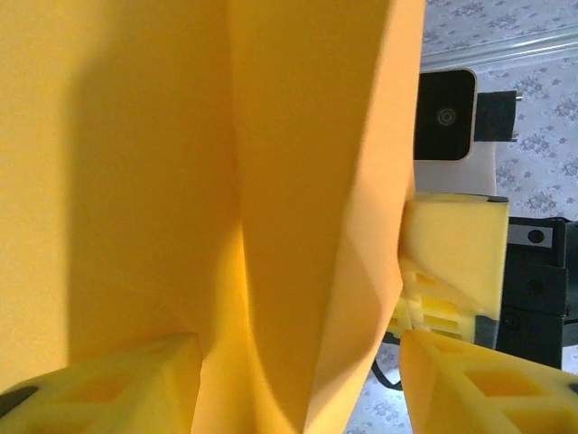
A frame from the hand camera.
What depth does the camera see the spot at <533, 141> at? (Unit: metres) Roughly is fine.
0.66

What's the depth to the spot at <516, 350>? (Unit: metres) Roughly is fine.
0.14

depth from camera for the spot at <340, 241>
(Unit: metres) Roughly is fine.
0.07

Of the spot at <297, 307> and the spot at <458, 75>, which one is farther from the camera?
spot at <458, 75>

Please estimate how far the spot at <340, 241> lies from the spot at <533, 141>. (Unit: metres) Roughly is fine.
0.76

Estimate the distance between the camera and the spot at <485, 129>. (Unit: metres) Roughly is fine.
0.16

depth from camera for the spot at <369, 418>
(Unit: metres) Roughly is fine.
0.71

